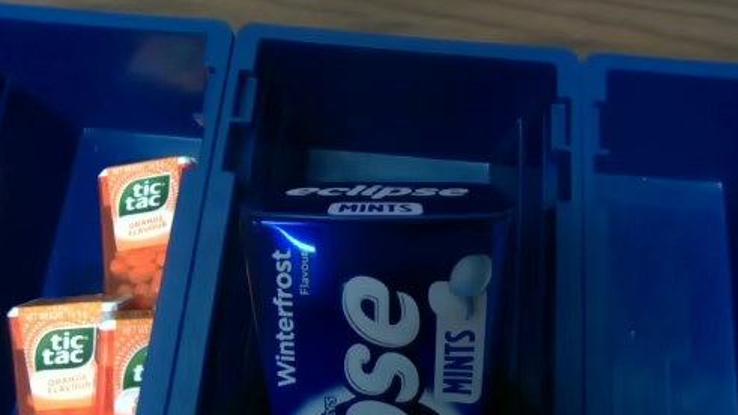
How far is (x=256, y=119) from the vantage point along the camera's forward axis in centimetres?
14.3

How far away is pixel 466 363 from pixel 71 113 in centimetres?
19.5

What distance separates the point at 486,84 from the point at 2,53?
154 millimetres

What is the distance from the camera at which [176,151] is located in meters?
0.211

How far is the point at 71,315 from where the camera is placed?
0.168 meters

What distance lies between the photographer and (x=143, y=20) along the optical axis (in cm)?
14.7

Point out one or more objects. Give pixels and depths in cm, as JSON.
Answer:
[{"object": "blue mint box", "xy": [382, 342], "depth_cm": 6.3}]

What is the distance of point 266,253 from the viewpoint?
64 millimetres

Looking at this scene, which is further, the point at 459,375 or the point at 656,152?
the point at 656,152

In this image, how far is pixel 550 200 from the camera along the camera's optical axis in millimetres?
129

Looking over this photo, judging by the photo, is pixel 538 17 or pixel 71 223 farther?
pixel 538 17

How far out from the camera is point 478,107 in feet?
0.539

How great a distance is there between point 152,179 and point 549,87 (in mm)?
140

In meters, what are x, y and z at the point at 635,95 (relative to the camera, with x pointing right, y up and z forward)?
(0.083, 0.035, 0.150)

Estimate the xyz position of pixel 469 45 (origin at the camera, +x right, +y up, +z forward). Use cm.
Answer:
(2.9, 4.6, 14.1)

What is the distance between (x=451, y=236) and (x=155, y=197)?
15.0 centimetres

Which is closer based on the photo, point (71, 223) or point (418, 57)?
point (418, 57)

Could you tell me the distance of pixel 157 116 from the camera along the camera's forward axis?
0.196 metres
